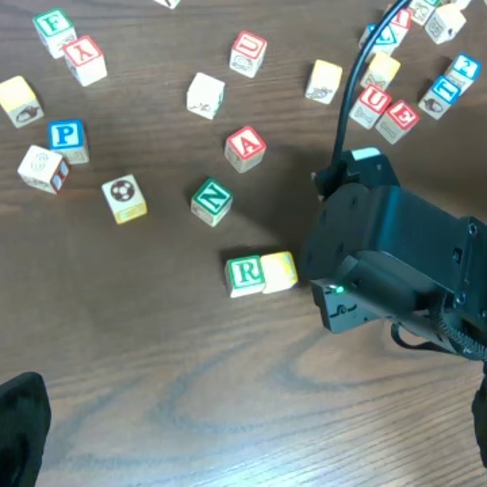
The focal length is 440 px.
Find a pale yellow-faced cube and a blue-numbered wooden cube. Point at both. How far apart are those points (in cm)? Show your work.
Pale yellow-faced cube: pixel (276, 263), depth ≈ 40.2 cm
Blue-numbered wooden cube: pixel (66, 133), depth ≈ 40.4 cm
Gap in the image plane ≈ 22.7 cm
Depth gap = 40.4 - 40.2 = 0.2 cm
Straight-line distance = sqrt(gap in the image plane^2 + depth gap^2) = sqrt(22.7^2 + 0.2^2) = 22.7 cm
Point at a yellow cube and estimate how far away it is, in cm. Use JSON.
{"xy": [379, 76], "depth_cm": 49.1}
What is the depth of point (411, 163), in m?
0.50
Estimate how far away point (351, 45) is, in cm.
53.3
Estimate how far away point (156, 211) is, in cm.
42.8
